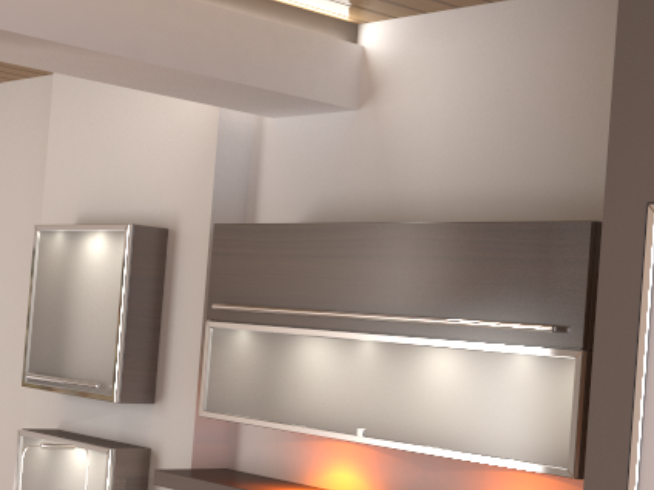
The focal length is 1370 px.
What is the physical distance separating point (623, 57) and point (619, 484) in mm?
863

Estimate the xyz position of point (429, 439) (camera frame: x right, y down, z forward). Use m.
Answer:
(0.26, 0.50, 3.50)

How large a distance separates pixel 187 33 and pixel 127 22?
0.67 ft

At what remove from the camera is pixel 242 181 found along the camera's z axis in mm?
4580

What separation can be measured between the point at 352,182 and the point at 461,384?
100 centimetres

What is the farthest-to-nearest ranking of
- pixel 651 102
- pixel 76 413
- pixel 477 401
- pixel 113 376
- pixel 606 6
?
1. pixel 76 413
2. pixel 113 376
3. pixel 606 6
4. pixel 477 401
5. pixel 651 102

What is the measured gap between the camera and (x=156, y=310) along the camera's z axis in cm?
461

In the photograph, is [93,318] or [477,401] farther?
[93,318]

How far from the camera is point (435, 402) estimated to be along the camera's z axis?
349 centimetres

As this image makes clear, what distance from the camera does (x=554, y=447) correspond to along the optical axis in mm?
3217

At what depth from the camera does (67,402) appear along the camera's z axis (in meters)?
5.00

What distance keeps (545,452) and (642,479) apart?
54 cm

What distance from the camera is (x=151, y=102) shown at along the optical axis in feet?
15.7

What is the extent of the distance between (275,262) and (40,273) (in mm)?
1290

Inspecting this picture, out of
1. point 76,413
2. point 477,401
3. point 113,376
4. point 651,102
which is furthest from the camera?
point 76,413

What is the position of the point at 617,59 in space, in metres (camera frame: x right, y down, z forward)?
(0.59, -0.38, 2.84)

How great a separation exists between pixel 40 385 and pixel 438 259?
75.2 inches

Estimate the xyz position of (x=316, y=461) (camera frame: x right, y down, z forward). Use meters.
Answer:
(-0.03, 0.67, 4.23)

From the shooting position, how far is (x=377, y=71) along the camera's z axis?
421 cm

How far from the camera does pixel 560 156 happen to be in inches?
145

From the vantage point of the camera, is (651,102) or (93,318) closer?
(651,102)

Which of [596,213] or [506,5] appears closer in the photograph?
[596,213]

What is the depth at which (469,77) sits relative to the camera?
3.93 meters
